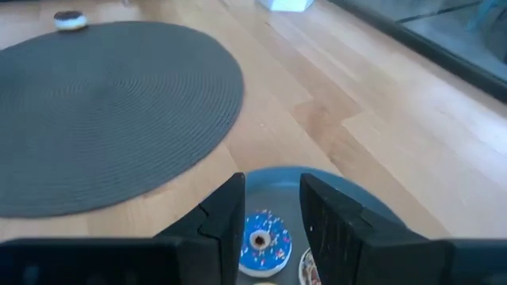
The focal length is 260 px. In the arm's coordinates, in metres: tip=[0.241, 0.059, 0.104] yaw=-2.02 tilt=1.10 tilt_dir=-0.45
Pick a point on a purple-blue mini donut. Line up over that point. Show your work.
Purple-blue mini donut: pixel (261, 241)
Spot straight below the gripper: (267, 263)
Offset right in the image ≈ -0.003 m
Offset up in the image ≈ 0.016 m
Image right, in the arm's axes = (cos(yaw), sin(yaw)) = (cos(-2.02), sin(-2.02)) = (-0.434, -0.901)
Image up, in the arm's axes = (-sin(yaw), cos(yaw)) = (0.901, -0.434)
Move = offset right * image right + offset up * image up = -0.003 * (-0.434, -0.901) + 0.016 * (0.901, -0.434) = (0.016, -0.004) m
New position = tip + move = (0.241, 0.059) + (0.016, -0.004) = (0.257, 0.055) m
Distance to move = sqrt(0.016^2 + (-0.004)^2) = 0.016 m
Lined up before moving (within 0.02 m)? 0.016 < 0.02, so yes
